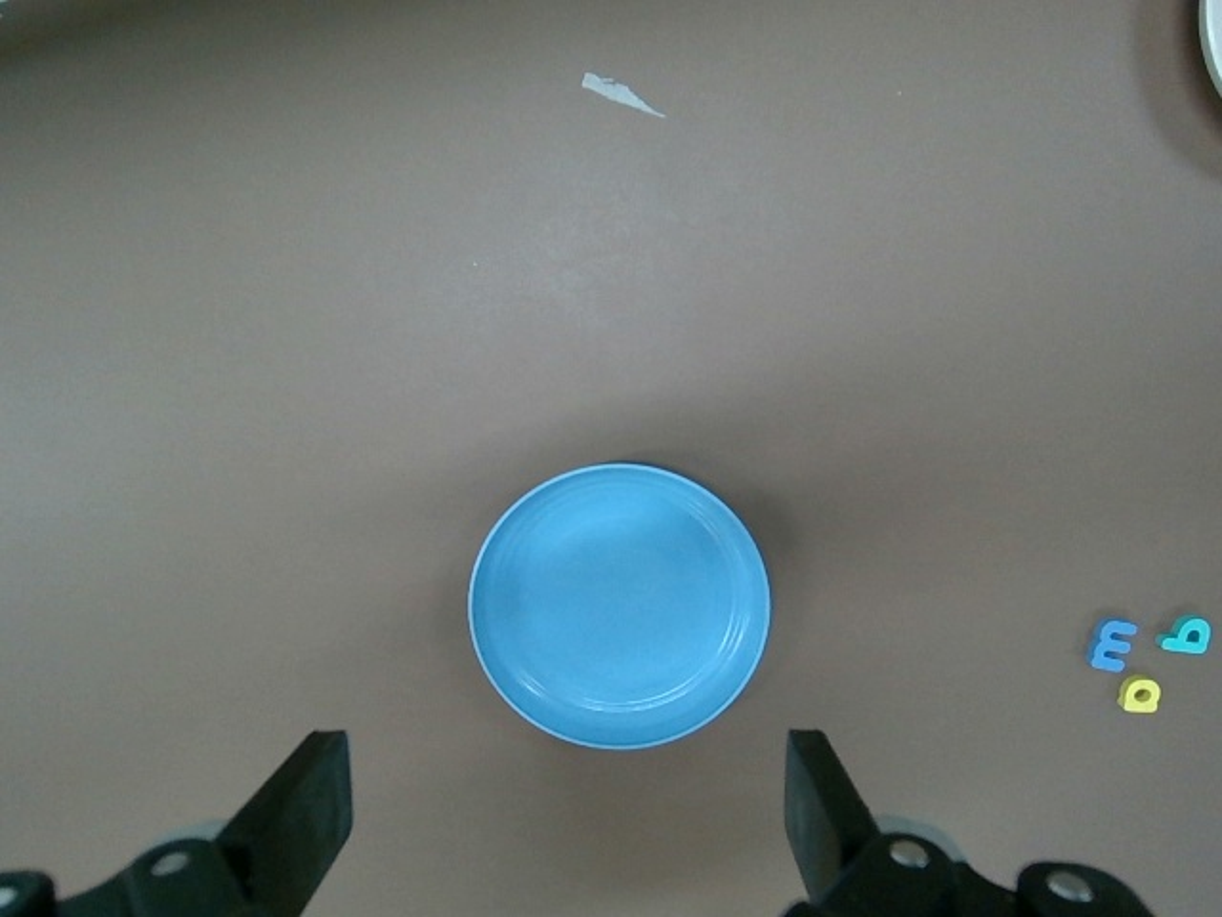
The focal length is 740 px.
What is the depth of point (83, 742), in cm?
53.0
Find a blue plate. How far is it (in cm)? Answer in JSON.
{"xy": [617, 610], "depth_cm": 50.4}
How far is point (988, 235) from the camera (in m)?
0.47
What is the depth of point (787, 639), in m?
0.51
